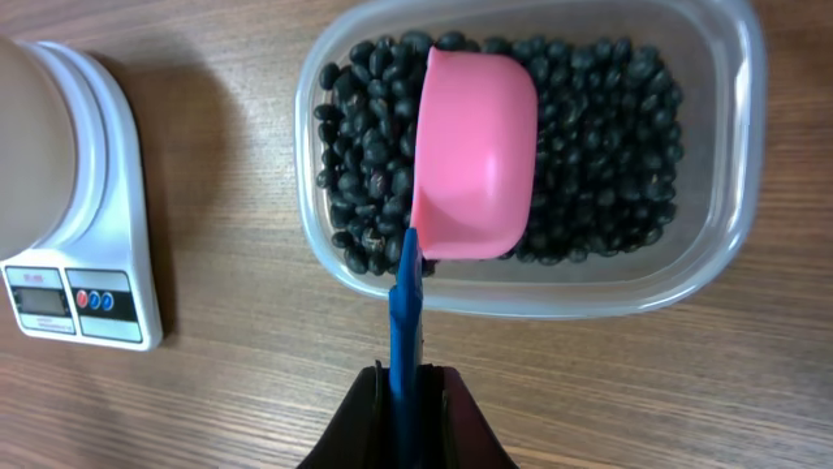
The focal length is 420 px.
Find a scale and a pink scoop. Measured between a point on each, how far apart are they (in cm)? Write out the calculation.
Scale: at (80, 279), depth ~ 30.8 cm
Pink scoop: at (478, 106), depth ~ 12.6 cm
Gap across the image ~ 27.4 cm
Depth gap = 30.8 - 12.6 = 18.2 cm
Distance = sqrt(gap across the image**2 + depth gap**2) = sqrt(27.4**2 + 18.2**2) = 32.9 cm
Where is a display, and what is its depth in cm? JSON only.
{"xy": [39, 300], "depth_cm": 33.0}
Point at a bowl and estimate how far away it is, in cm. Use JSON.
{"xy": [704, 31], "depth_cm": 12.9}
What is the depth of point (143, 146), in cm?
30.1
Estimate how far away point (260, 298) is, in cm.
28.1
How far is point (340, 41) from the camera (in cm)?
16.3
